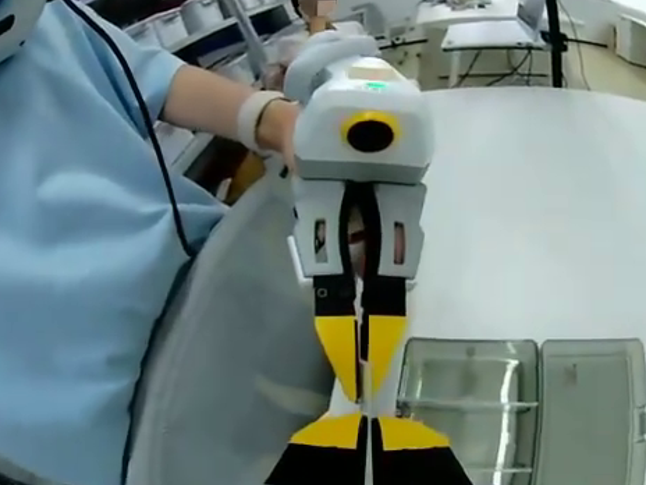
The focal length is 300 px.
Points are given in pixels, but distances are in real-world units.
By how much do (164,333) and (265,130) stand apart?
0.206 m

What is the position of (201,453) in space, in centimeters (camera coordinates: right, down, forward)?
(-13.1, 19.8, 21.7)

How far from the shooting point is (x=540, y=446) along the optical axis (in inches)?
5.17

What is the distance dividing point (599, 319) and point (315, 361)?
1.103 ft

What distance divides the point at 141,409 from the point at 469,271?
36.7 centimetres

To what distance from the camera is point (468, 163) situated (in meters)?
0.408

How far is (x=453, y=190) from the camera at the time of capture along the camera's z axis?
1.269 feet

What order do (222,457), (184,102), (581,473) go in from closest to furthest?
(581,473)
(222,457)
(184,102)

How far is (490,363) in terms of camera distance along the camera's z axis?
0.226 metres

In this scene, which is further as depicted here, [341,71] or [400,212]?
[400,212]

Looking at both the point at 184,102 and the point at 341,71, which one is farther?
the point at 184,102

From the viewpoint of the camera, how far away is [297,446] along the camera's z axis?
0.238 ft

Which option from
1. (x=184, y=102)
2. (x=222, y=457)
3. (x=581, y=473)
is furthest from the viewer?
(x=184, y=102)

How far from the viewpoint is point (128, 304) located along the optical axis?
8.00 inches

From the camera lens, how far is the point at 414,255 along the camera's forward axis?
0.160m

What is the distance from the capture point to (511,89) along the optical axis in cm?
52.0

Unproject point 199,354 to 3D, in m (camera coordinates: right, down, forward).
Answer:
(-0.125, 0.104, 0.257)

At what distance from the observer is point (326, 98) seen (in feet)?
0.403

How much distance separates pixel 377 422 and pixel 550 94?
2.436 ft

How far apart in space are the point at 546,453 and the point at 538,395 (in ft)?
0.170

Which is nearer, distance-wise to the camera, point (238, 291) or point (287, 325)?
point (238, 291)

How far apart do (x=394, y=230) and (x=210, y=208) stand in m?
0.212

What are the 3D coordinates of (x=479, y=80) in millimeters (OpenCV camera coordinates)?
(1343, -1567, 2144)
